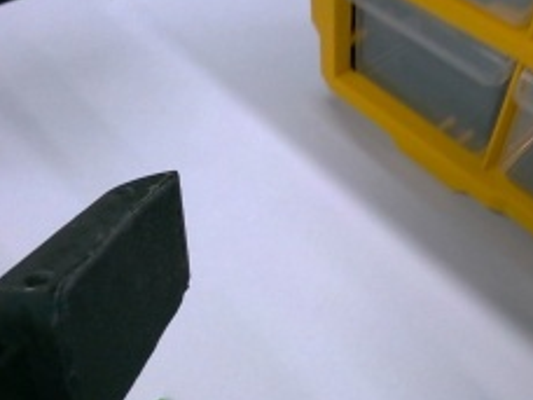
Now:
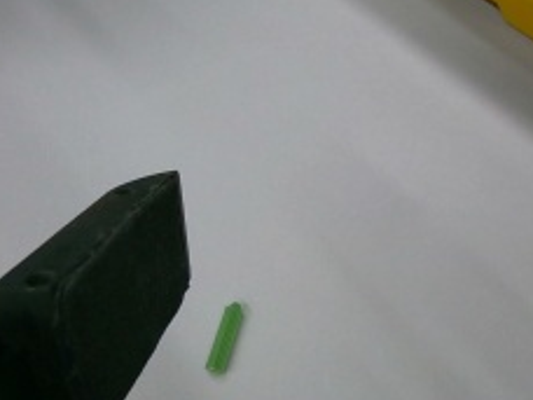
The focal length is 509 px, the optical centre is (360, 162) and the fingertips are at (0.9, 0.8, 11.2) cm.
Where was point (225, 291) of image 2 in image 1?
[154, 390]
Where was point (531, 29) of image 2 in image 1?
[416, 156]
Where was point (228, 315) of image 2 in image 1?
out of view
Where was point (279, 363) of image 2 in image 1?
out of view
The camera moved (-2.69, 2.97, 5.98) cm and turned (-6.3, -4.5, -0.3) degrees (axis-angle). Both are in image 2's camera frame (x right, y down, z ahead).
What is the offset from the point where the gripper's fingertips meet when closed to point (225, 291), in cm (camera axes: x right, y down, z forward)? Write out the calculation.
In image 1: (154, 390)
Lens distortion: small
Without the rotation = (154, 390) rotated by (6.3, 4.5, 0.3) degrees = (206, 320)
Shift in y = 320 - 291 = 29 px
Pixels from centre = 320 - 162 = 158 px
Depth = (focal length × move down - pixels from centre × move ahead) / shift = (509 × 2.97 - 158 × 5.98) / 29 = (1511.73 - 944.84) / 29 = 566.89 / 29 = 19.5 cm
Right of the camera = (x - centre x) × depth / focal length = (225 - 360) × 19.5 / 509 = -5.2 cm
Down from the camera = (y - centre y) × depth / focal length = (291 - 162) × 19.5 / 509 = 4.9 cm
Offset = (right, down, depth) - fingertips = (-5.2, 4.9, 19.5) - (0.9, 0.8, 11.2) = (-6.1, 4.1, 8.3) cm
Would the fingertips close on that exact spot? no
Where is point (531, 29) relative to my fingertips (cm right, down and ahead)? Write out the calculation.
In image 1: (416, 156)
Lens distortion: small
Without the rotation = (416, 156) rotated by (6.3, 4.5, 0.3) degrees = (458, 100)
Shift in x = 458 - 531 = -73 px
Pixels from centre = 458 - 360 = 98 px
Depth = (focal length × move right - pixels from centre × move ahead) / shift = (509 × (-2.69) - 98 × 5.98) / (-73) = (-1369.21 - 586.04) / (-73) = -1955.25 / (-73) = 26.8 cm
Right of the camera = (x - centre x) × depth / focal length = (531 - 360) × 26.8 / 509 = 9.0 cm
Down from the camera = (y - centre y) × depth / focal length = (29 - 162) × 26.8 / 509 = -7.0 cm
Offset = (right, down, depth) - fingertips = (9.0, -7.0, 26.8) - (0.9, 0.8, 11.2) = (8.1, -7.8, 15.6) cm
Would the fingertips close on that exact spot? no
